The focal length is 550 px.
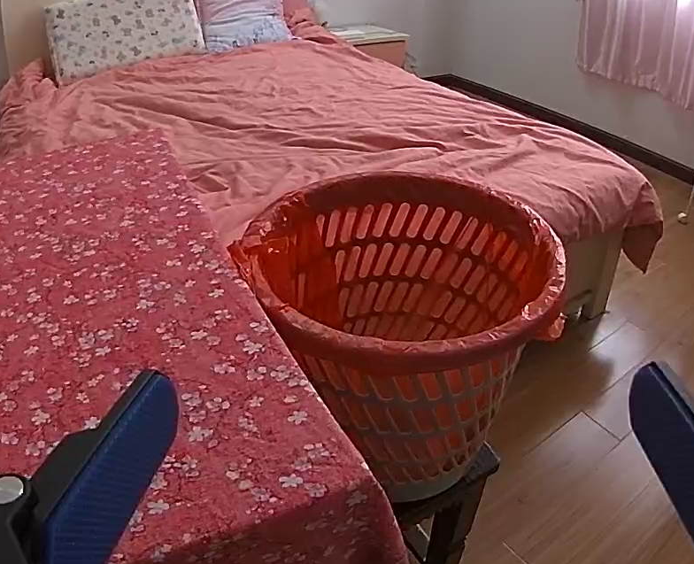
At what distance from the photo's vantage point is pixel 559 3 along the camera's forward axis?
2.394 meters

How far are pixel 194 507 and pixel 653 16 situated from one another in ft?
8.392

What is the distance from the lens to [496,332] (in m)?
0.363

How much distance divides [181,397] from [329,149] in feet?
3.448

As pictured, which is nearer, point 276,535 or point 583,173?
point 276,535

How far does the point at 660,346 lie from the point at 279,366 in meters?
1.344

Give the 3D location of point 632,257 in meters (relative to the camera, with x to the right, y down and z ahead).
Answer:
(0.754, -0.052, 1.312)

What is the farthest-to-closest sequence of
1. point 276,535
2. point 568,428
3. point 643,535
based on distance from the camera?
point 568,428
point 643,535
point 276,535

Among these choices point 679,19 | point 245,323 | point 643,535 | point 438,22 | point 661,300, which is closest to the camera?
point 245,323

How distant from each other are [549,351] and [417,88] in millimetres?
919

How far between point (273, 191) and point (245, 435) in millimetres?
816

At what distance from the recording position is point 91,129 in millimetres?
1404

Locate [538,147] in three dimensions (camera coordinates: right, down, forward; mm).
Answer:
(459, -319, 1228)

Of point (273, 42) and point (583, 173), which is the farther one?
point (273, 42)

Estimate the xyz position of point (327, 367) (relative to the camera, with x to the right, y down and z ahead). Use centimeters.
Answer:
(-1.5, 6.2, 39.3)

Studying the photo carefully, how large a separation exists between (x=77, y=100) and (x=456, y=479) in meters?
1.724

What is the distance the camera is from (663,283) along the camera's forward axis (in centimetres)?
154.7

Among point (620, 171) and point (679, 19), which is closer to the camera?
point (620, 171)

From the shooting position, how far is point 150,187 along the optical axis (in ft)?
1.724

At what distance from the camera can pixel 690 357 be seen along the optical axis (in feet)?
4.174

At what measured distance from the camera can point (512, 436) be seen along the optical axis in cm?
112.7

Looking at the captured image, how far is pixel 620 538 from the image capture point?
34.69 inches

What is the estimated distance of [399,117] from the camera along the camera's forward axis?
1.462 m
